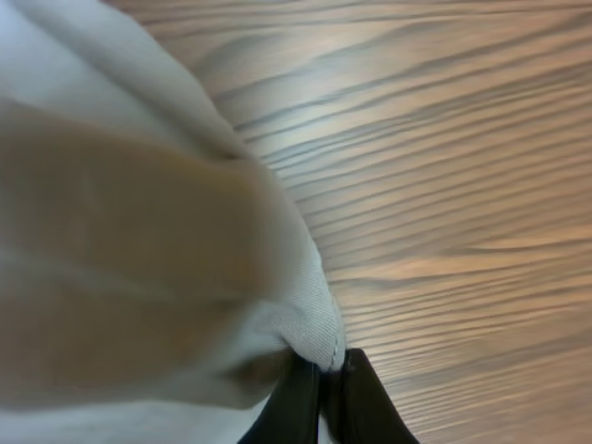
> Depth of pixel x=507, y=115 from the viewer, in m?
I'd estimate 0.207 m.
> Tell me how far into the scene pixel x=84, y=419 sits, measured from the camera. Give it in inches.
8.0 in, roughly.
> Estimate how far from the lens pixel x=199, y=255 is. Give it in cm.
Depth: 19.0 cm.
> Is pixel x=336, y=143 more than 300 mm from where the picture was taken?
No
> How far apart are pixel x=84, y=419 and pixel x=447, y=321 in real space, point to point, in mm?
It comes to 196 mm.
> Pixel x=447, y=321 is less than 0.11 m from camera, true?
No
